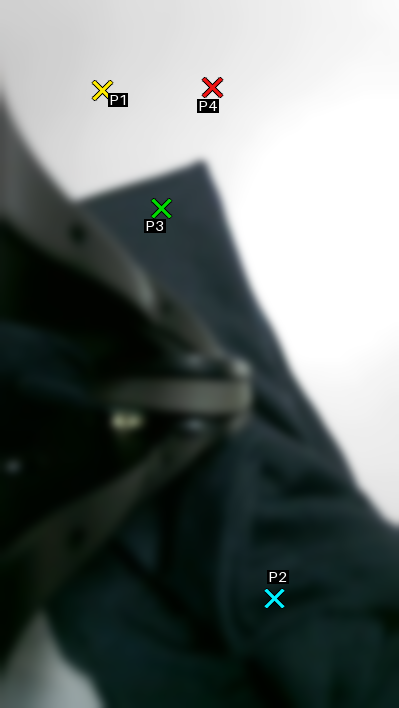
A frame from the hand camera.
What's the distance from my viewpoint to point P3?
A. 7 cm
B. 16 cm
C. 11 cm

B. 16 cm

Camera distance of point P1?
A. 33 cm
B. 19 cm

B. 19 cm

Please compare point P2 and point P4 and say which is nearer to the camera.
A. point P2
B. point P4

A. point P2

